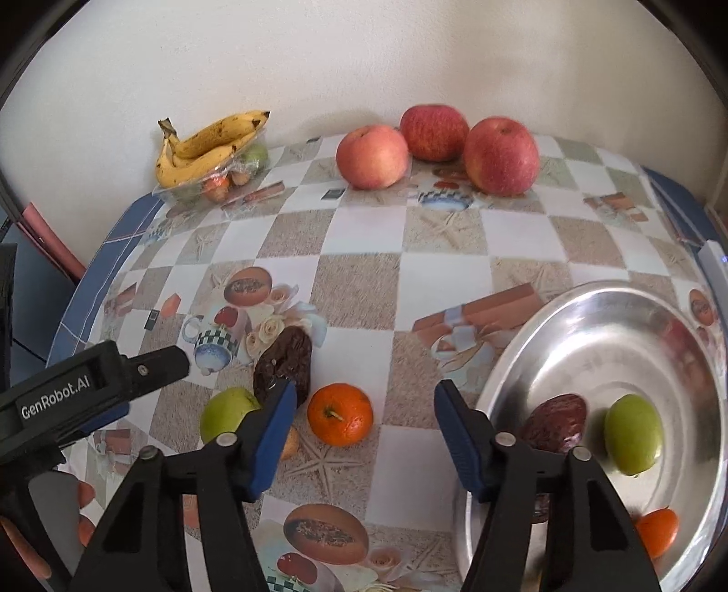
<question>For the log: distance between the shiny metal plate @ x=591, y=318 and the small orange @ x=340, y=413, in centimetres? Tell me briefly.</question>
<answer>Roughly 17.0 centimeters.</answer>
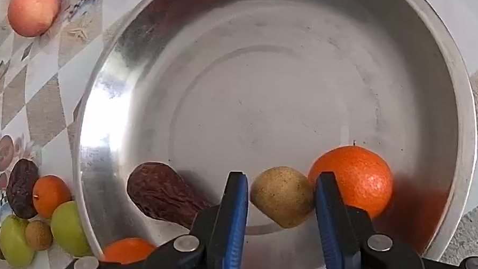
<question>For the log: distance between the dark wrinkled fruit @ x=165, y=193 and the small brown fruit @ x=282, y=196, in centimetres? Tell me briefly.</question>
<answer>Roughly 8.1 centimeters.</answer>
